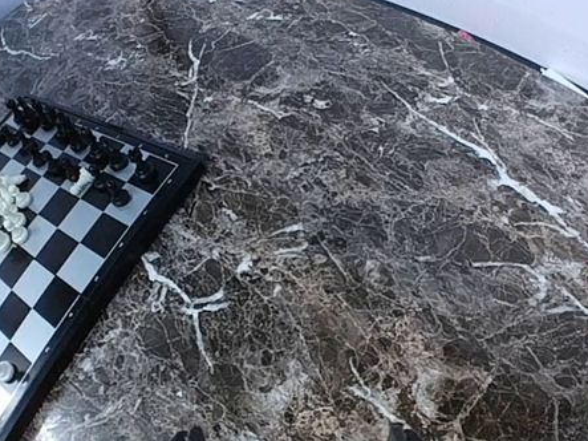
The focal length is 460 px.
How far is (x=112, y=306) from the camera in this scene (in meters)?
0.317

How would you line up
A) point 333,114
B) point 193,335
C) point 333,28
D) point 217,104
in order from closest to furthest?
point 193,335 → point 333,114 → point 217,104 → point 333,28

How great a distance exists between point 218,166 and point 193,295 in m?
0.114

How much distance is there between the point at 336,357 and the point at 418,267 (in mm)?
83

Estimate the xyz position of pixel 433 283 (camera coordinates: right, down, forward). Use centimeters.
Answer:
(9.3, 4.2, 29.2)

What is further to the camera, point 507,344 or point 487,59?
point 487,59

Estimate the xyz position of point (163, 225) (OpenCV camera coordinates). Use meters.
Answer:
(-0.101, 0.004, 0.345)

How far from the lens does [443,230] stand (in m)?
0.312

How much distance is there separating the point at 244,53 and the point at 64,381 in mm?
352

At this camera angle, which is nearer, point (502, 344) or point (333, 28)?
point (502, 344)

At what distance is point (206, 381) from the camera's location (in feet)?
0.912

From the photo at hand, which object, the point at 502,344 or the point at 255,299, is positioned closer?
the point at 502,344

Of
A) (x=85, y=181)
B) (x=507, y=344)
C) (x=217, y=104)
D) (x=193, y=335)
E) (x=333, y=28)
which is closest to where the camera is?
(x=507, y=344)

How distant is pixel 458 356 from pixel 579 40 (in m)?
0.325

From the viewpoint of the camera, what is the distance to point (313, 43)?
0.444 meters

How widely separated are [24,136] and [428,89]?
0.397 metres

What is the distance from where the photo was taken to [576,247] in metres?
0.288

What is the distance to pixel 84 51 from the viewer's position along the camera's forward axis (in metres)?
0.514

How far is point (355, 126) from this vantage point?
0.375 m

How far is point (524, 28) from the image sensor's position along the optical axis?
395mm

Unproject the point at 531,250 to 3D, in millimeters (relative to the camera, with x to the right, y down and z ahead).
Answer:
(169, 21, 293)

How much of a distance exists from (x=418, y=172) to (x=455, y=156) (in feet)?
0.117

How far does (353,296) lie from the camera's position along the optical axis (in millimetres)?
296
